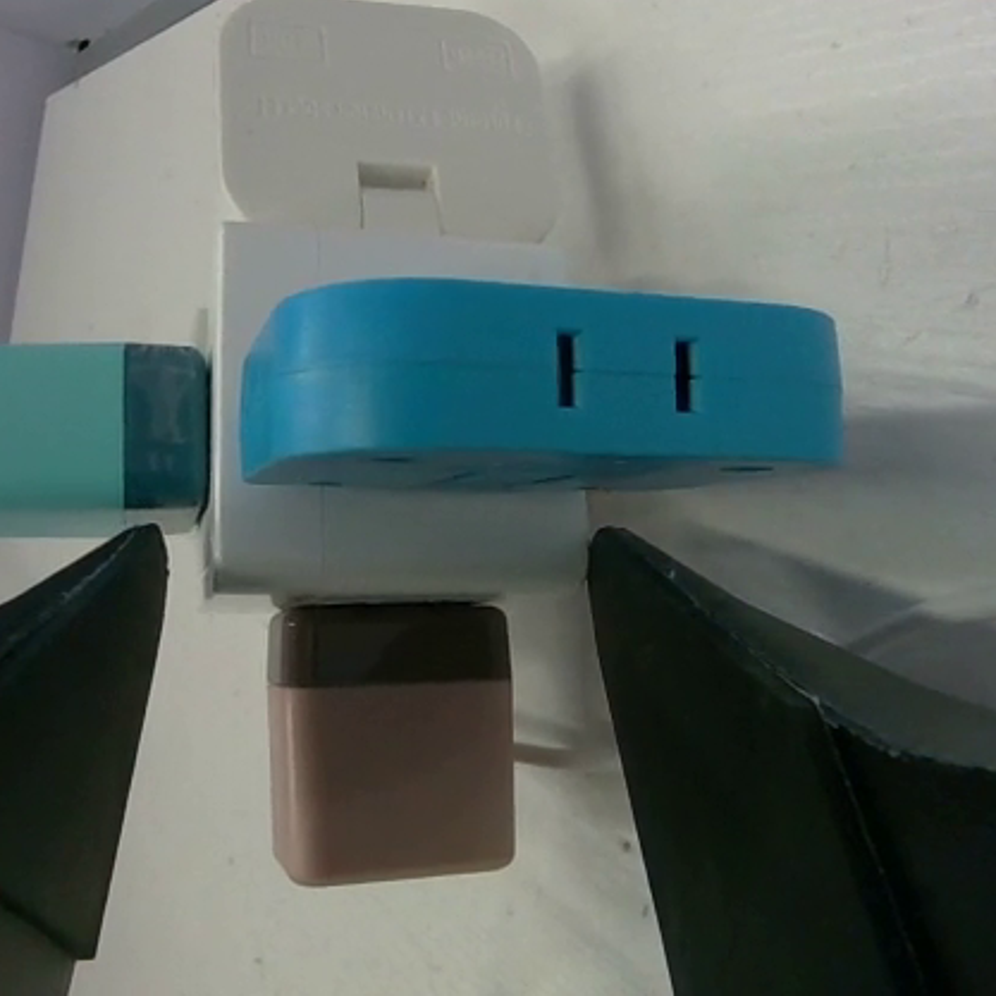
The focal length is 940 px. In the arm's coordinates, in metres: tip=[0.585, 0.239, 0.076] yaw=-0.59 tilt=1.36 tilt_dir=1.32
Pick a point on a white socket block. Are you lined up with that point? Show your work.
White socket block: pixel (390, 531)
Where the gripper would land if it went straight down: (375, 550)
Offset right in the image ~ 0.017 m
Offset up in the image ~ -0.001 m
Image right, in the arm's axes = (cos(yaw), sin(yaw)) = (cos(-0.59), sin(-0.59)) = (0.831, -0.556)
Image up, in the arm's axes = (-sin(yaw), cos(yaw)) = (0.556, 0.831)
Move = offset right * image right + offset up * image up = 0.017 * (0.831, -0.556) + (-0.001) * (0.556, 0.831) = (0.014, -0.010) m
Target = tip + move = (0.585, 0.239) + (0.014, -0.010) = (0.599, 0.229) m
Distance to move = sqrt(0.014**2 + (-0.010)**2) = 0.017 m
Lined up (within 0.02 m)? 0.017 < 0.02, so yes
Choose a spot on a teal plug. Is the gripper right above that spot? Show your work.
Teal plug: pixel (32, 438)
Where the gripper would land if it went straight down: (375, 550)
Offset right in the image ~ -0.009 m
Offset up in the image ~ 0.012 m
Image right, in the arm's axes = (cos(yaw), sin(yaw)) = (cos(-0.59), sin(-0.59)) = (0.831, -0.556)
Image up, in the arm's axes = (-sin(yaw), cos(yaw)) = (0.556, 0.831)
Move = offset right * image right + offset up * image up = -0.009 * (0.831, -0.556) + 0.012 * (0.556, 0.831) = (-0.001, 0.015) m
Target = tip + move = (0.585, 0.239) + (-0.001, 0.015) = (0.584, 0.254) m
Distance to move = sqrt((-0.001)**2 + 0.015**2) = 0.015 m
Lined up (within 0.02 m)? 0.015 < 0.02, so yes
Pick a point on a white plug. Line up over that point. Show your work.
White plug: pixel (378, 113)
Where the gripper would land if it went straight down: (375, 550)
Offset right in the image ~ 0.003 m
Offset up in the image ~ 0.079 m
Image right, in the arm's axes = (cos(yaw), sin(yaw)) = (cos(-0.59), sin(-0.59)) = (0.831, -0.556)
Image up, in the arm's axes = (-sin(yaw), cos(yaw)) = (0.556, 0.831)
Move = offset right * image right + offset up * image up = 0.003 * (0.831, -0.556) + 0.079 * (0.556, 0.831) = (0.046, 0.064) m
Target = tip + move = (0.585, 0.239) + (0.046, 0.064) = (0.631, 0.303) m
Distance to move = sqrt(0.046**2 + 0.064**2) = 0.079 m
Lined up before the move (within 0.02 m)? 0.079 >= 0.02, so no
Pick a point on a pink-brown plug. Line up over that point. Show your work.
Pink-brown plug: pixel (395, 777)
Where the gripper would land if it went straight down: (375, 550)
Offset right in the image ~ 0.000 m
Offset up in the image ~ -0.035 m
Image right, in the arm's axes = (cos(yaw), sin(yaw)) = (cos(-0.59), sin(-0.59)) = (0.831, -0.556)
Image up, in the arm's axes = (-sin(yaw), cos(yaw)) = (0.556, 0.831)
Move = offset right * image right + offset up * image up = 0.000 * (0.831, -0.556) + (-0.035) * (0.556, 0.831) = (-0.019, -0.029) m
Target = tip + move = (0.585, 0.239) + (-0.019, -0.029) = (0.566, 0.210) m
Distance to move = sqrt((-0.019)**2 + (-0.029)**2) = 0.035 m
Lined up before the move (within 0.02 m)? 0.035 >= 0.02, so no
